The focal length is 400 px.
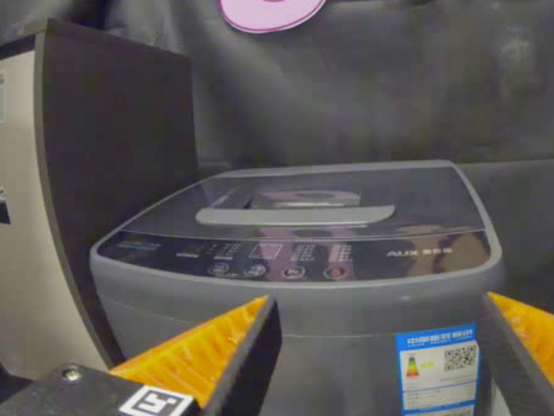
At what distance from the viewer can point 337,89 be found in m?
0.73

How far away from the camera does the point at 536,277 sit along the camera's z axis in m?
0.71

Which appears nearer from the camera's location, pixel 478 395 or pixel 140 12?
pixel 478 395

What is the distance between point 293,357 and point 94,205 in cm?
26.0

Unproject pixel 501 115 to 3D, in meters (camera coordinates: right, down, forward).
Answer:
(0.404, -0.185, 0.632)

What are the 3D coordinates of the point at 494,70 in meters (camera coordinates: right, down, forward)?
(0.385, -0.277, 0.609)

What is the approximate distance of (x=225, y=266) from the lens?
0.32 meters

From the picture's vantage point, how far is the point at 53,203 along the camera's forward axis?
344 mm

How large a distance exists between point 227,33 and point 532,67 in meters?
0.63

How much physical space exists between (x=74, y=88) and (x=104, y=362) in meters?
0.33

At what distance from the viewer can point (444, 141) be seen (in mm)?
683

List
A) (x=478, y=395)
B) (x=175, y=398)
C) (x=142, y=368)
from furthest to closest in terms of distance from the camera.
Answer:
(x=478, y=395) → (x=142, y=368) → (x=175, y=398)

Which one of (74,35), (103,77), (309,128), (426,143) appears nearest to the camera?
(74,35)

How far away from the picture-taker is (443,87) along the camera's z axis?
2.135 feet

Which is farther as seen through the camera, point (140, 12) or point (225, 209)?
point (140, 12)

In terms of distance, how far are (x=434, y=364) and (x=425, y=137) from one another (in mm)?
537

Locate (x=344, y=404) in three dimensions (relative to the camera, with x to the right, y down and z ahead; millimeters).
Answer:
(42, 188, 296)

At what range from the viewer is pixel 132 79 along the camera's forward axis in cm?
44.9

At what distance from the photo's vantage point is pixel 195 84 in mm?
860

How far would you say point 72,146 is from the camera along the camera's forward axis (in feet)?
1.19

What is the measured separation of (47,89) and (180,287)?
231mm

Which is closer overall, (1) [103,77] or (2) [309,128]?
(1) [103,77]

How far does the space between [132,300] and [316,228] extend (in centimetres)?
18.6
